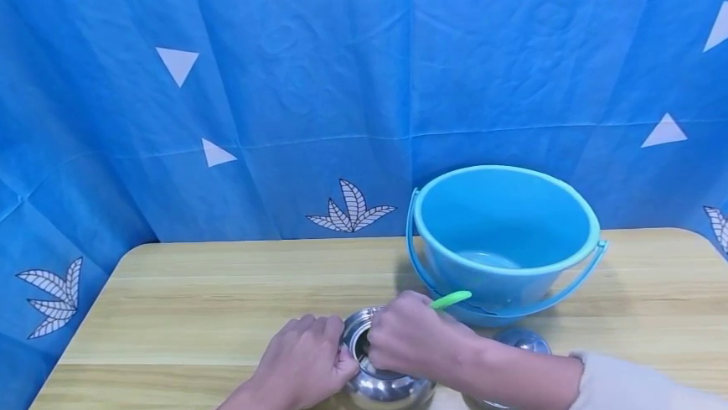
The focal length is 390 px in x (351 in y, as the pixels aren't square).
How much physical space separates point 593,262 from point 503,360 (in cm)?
21.3

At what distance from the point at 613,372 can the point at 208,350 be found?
0.495 meters

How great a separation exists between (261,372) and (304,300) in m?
0.197

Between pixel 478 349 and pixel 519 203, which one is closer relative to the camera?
pixel 478 349

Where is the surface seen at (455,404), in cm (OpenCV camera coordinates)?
(11.0, 26.5, 46.2)

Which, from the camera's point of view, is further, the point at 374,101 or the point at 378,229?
the point at 378,229

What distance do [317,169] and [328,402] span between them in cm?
36.4

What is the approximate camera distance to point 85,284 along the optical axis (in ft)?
2.099

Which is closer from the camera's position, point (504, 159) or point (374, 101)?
point (374, 101)

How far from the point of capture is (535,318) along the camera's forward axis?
1.844ft

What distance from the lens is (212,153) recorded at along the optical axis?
58.8 centimetres

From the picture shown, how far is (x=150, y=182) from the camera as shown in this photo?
0.618 meters

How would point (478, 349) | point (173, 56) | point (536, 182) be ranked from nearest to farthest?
point (478, 349) → point (173, 56) → point (536, 182)

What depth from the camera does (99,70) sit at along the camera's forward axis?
49.8cm

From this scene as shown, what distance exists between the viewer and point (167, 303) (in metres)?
0.609

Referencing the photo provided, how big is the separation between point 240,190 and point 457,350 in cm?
46.0

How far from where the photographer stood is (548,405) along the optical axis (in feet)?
0.940

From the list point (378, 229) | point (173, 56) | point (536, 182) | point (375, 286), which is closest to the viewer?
point (173, 56)

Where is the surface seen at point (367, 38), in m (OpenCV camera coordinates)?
(0.003, -0.211, 0.474)

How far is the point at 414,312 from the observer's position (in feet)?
1.123

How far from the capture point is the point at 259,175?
2.035 ft

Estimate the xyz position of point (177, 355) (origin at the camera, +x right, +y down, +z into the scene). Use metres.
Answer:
(-0.271, 0.242, 0.542)

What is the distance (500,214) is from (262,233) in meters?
0.405
